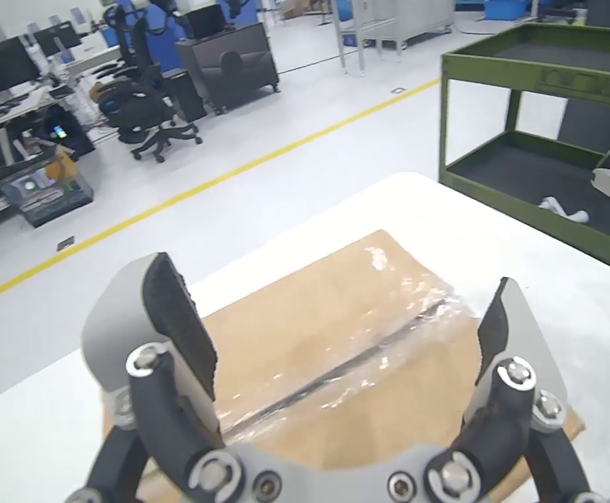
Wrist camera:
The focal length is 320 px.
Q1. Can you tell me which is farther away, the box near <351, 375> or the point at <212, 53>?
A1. point at <212, 53>

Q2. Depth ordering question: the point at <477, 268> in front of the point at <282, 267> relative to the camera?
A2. yes

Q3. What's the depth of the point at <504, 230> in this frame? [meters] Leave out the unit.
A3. 0.51

